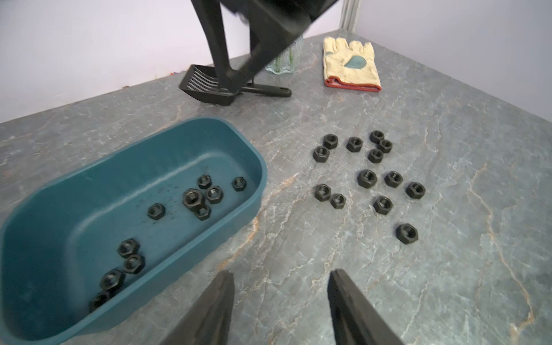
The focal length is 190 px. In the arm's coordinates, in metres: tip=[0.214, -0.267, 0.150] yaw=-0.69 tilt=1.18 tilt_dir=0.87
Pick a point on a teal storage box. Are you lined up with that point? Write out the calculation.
Teal storage box: pixel (62, 234)
Where the gripper would land if lowered straight down: (274, 315)
Gap right in the picture ≈ -0.254 m
Gap up in the picture ≈ 0.072 m
Picture right, in the arm's axes = (cos(yaw), sin(yaw)) = (cos(-0.69), sin(-0.69)) = (0.771, -0.637)
Picture up, in the arm's axes = (-sin(yaw), cos(yaw)) = (0.637, 0.771)
Move = gap right × picture right + gap up × picture up = -0.254 × (0.771, -0.637) + 0.072 × (0.637, 0.771) = (-0.150, 0.217) m
Goal = tip + move = (0.214, -0.267) + (-0.150, 0.217) = (0.064, -0.050) m
Distance to move = √((-0.150)² + 0.217²) = 0.264 m
Lined up (within 0.02 m)? 0.264 ≥ 0.02, so no
